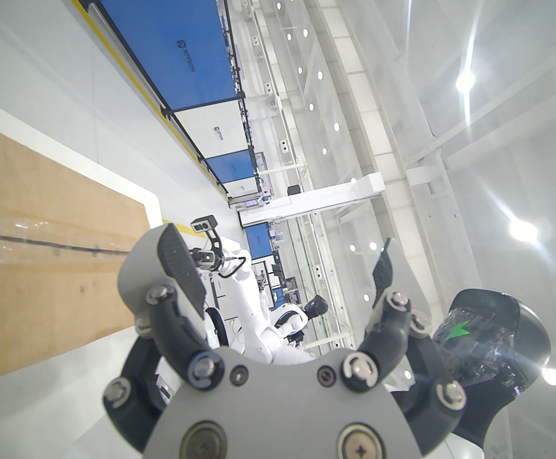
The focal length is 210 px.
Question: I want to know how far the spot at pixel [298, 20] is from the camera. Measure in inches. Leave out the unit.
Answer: 264.0

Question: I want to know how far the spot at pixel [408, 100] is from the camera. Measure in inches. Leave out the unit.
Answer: 202.1

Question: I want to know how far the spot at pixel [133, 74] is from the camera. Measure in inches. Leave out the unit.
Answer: 82.1

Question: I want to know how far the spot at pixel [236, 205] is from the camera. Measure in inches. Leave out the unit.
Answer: 259.2

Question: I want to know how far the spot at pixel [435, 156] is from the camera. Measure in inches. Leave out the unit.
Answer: 197.6

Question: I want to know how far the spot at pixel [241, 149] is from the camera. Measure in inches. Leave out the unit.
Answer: 162.8

